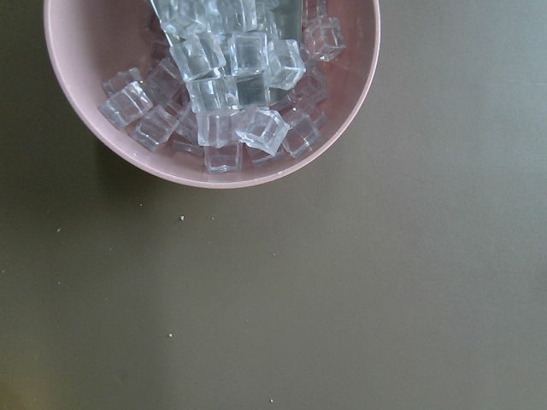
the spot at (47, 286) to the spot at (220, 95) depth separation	0.069 m.
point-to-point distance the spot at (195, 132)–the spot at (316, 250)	0.147 m.
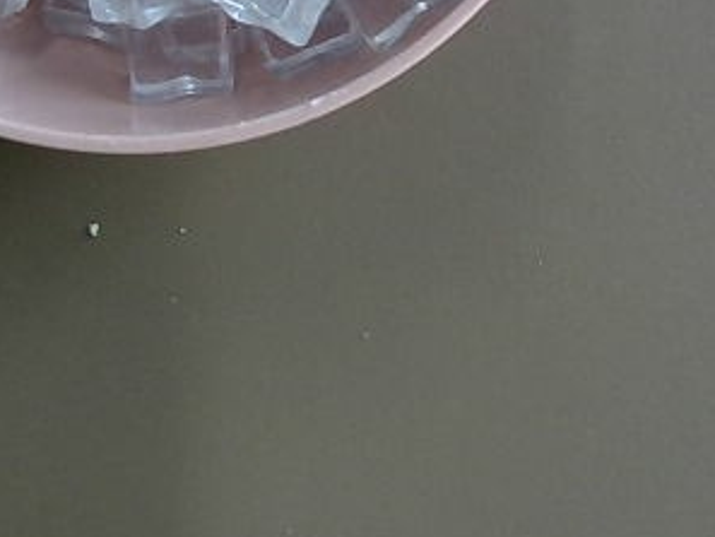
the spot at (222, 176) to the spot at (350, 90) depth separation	0.099 m.
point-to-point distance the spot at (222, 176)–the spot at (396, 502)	0.107 m.
